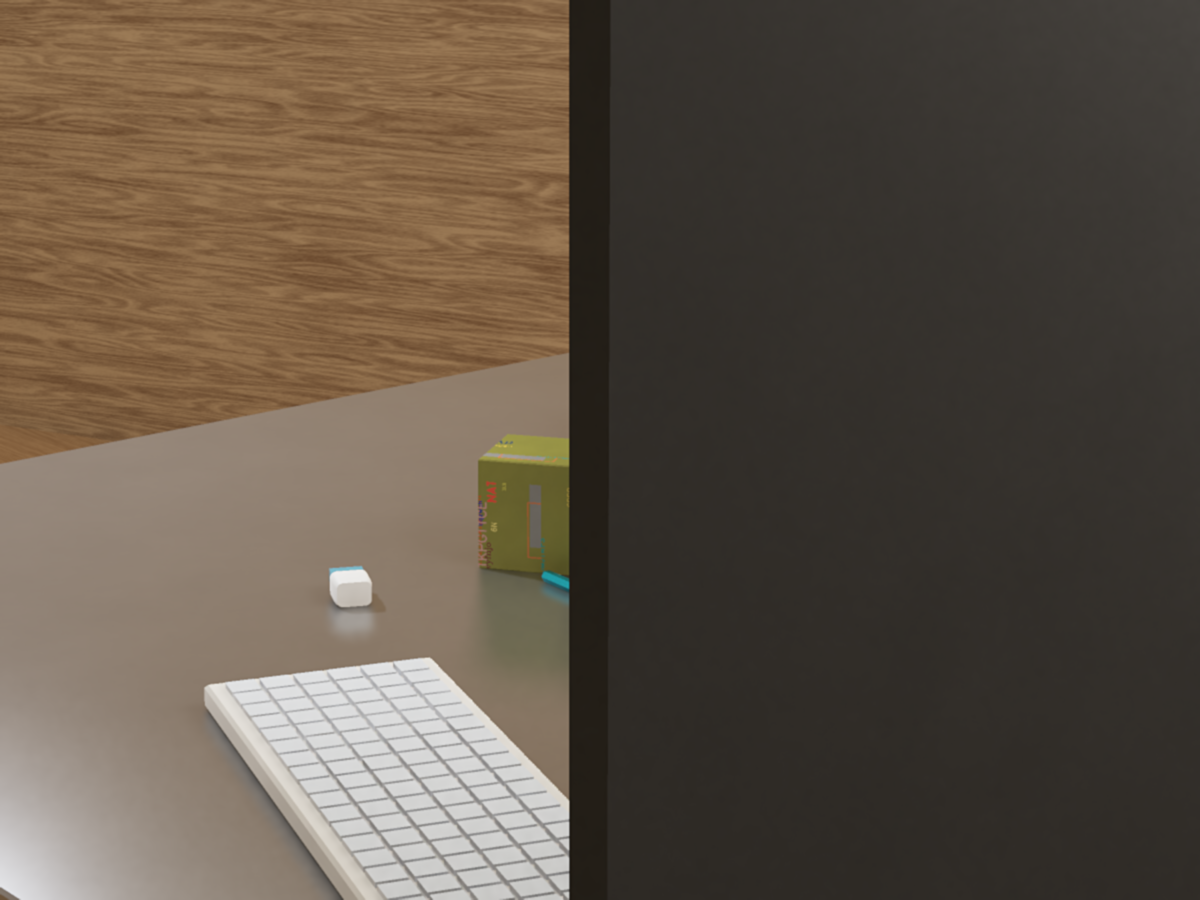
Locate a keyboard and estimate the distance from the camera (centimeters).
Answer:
(400, 783), 142.8 centimeters

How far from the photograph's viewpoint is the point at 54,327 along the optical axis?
514.6 cm

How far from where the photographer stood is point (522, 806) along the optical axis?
1.41m

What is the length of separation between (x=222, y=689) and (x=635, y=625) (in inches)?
25.67

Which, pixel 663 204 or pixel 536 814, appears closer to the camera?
pixel 663 204

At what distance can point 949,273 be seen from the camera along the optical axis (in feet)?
3.35

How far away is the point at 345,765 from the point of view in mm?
1451

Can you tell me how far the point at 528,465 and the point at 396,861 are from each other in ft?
1.60

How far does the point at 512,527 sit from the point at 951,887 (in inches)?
29.42

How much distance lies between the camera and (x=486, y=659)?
5.428 ft

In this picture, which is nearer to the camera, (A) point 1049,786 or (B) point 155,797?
(A) point 1049,786

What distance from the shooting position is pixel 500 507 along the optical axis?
1.80 m

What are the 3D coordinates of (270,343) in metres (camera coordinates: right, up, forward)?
(-0.564, 0.182, 4.945)

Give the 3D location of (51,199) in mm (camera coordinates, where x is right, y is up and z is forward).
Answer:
(-965, 441, 5081)

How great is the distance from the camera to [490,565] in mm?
1816

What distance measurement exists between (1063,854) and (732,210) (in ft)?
1.09

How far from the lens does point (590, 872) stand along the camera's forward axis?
38.46 inches

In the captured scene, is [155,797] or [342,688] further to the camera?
[342,688]
